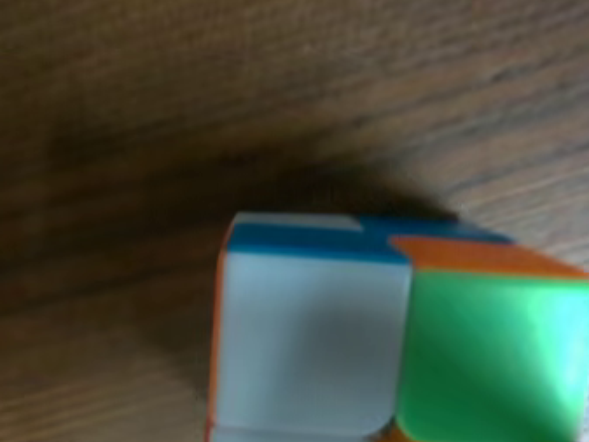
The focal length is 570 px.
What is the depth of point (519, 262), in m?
0.083
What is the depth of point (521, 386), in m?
0.077
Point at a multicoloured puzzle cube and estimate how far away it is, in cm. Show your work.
Location: (406, 331)
Opposite edges: (210, 386), (583, 409)
Size in the image = √((583 - 210)² + (409 - 386)²) = 374 px
True size ≈ 5.2 cm
Depth = focal length × true size / size in the image = 570 × 5.2 / 374 = 7.9 cm
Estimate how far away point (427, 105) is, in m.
0.116
